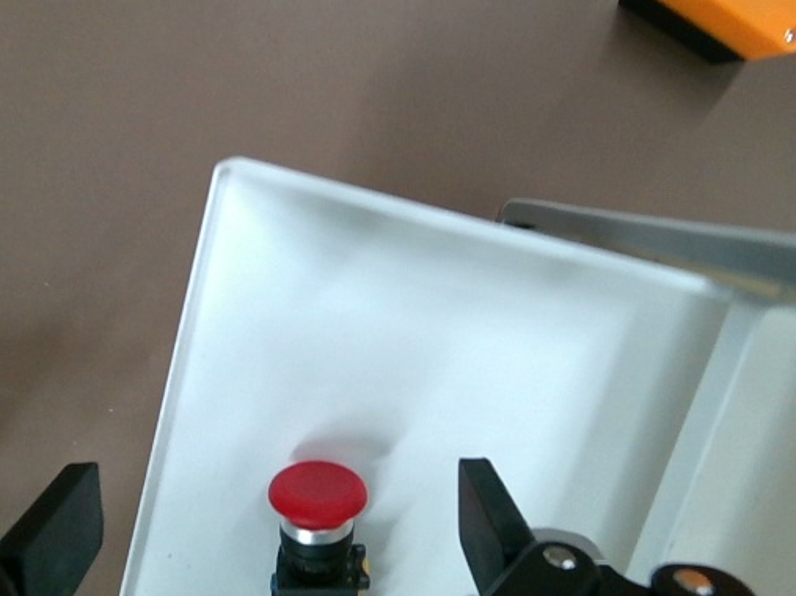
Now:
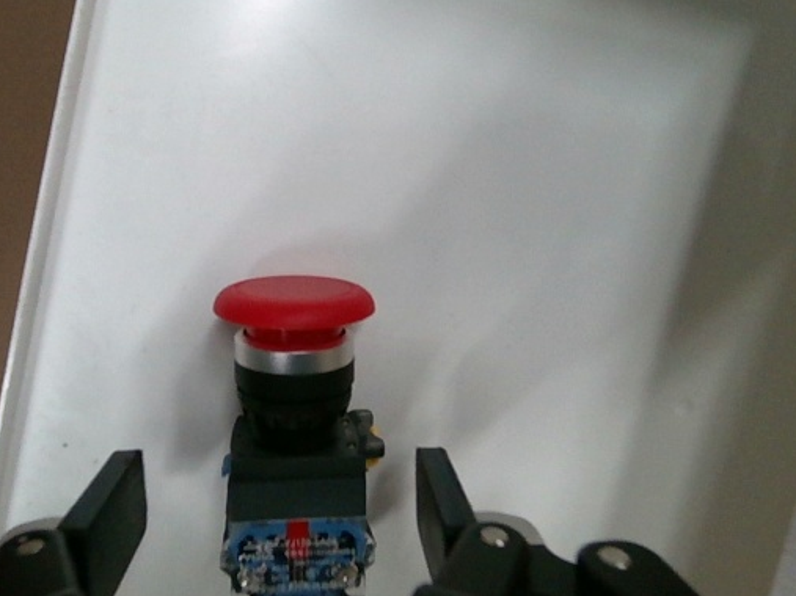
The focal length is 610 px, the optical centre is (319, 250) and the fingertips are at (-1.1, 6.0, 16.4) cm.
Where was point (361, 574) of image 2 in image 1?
out of view
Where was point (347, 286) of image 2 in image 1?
[351, 481]
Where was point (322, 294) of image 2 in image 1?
[335, 495]
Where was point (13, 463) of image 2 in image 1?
[138, 568]
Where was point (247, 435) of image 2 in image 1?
[286, 571]
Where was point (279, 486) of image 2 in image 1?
out of view
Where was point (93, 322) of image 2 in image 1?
[190, 481]
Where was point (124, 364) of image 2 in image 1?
[209, 508]
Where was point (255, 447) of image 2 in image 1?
[291, 578]
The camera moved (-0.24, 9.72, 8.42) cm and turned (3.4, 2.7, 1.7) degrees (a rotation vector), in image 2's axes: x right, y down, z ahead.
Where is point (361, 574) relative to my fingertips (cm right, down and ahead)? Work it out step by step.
Match in image 1: out of view, so can't triangulate
Depth by eye ≈ 14.4 cm
Right of the camera = (x - centre x) * depth / focal length = (361 - 319) * 14.4 / 610 = 1.0 cm
Down from the camera = (y - centre y) * depth / focal length = (574 - 250) * 14.4 / 610 = 7.6 cm
Offset = (right, down, depth) - fingertips = (1.0, 7.6, 14.4) - (-1.1, 6.0, 16.4) = (2.1, 1.6, -2.0) cm
Is that point where the fingertips would close? maybe
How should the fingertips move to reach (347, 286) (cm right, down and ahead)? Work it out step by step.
Match in image 1: (351, 481)
Lens distortion: small
With the camera's turn undone = (351, 481) rotated by (-3.4, -2.7, -1.7) degrees = (330, 522)
Shift in y = 522 - 286 = 236 px
Pixels from centre = 522 - 250 = 272 px
Depth = (focal length * move down - pixels from centre * move ahead) / shift = (610 * 9.72 - 272 * 8.42) / 236 = (5929.2 - 2290.24) / 236 = 3638.96 / 236 = 15.4 cm
Right of the camera = (x - centre x) * depth / focal length = (347 - 319) * 15.4 / 610 = 0.7 cm
Down from the camera = (y - centre y) * depth / focal length = (286 - 250) * 15.4 / 610 = 0.9 cm
Offset = (right, down, depth) - fingertips = (0.7, 0.9, 15.4) - (-1.1, 6.0, 16.4) = (1.8, -5.1, -1.0) cm
Is that point where the fingertips would close? no
